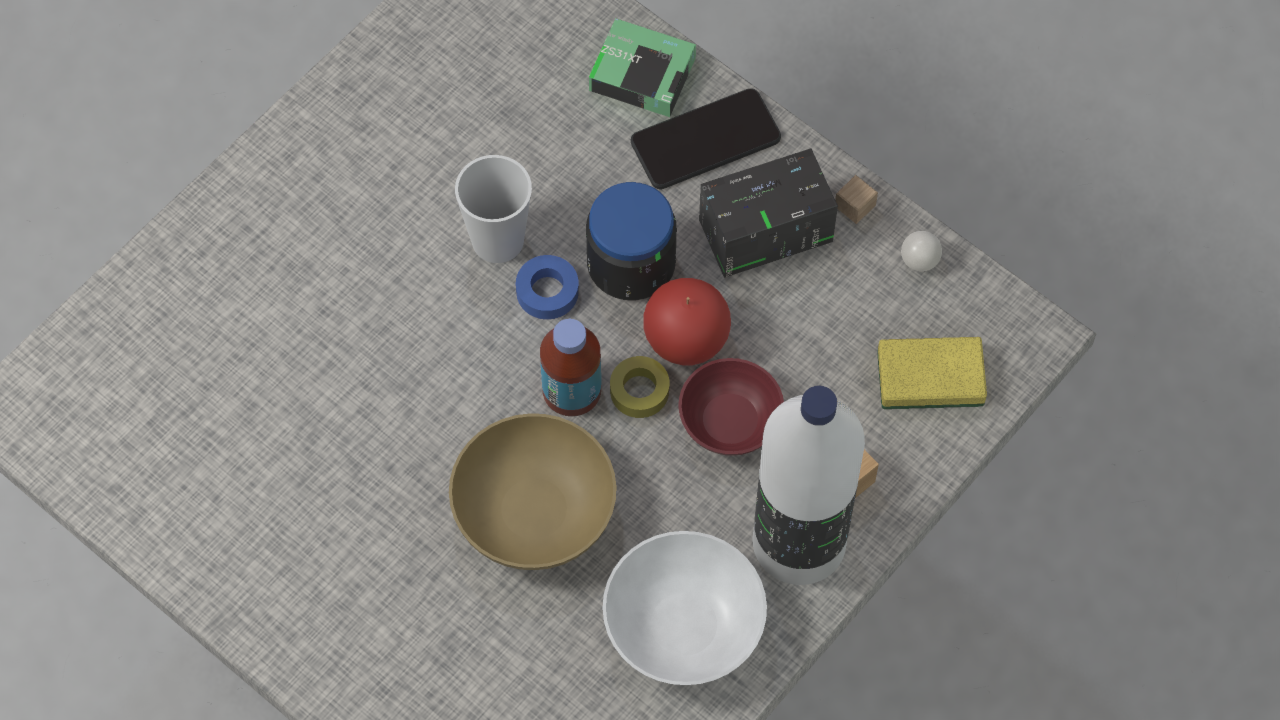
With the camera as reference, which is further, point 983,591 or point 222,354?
point 983,591

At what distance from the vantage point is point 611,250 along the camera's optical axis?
8.808 ft

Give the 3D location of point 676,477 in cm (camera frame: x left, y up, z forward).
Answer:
(-3.5, -11.1, 268.4)

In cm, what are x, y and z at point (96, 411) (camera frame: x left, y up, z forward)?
(52.1, -4.9, 271.2)

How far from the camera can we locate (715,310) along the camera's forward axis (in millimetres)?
2683

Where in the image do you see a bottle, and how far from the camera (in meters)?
(807, 486), 2.429 meters

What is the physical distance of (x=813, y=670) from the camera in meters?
3.25

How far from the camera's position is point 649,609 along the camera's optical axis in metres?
2.62

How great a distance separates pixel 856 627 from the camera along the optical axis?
3278mm

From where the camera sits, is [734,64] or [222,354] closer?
[222,354]

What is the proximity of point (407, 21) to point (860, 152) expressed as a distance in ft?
2.73

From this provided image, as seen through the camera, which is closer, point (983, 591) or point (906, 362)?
point (906, 362)

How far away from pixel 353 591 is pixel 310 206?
1.354 ft

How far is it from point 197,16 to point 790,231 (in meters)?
1.19

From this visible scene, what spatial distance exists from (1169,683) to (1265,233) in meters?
0.61

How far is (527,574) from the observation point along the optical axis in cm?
264.1

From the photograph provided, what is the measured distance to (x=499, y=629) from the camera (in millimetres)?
2617

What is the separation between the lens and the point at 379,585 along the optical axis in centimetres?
263.6
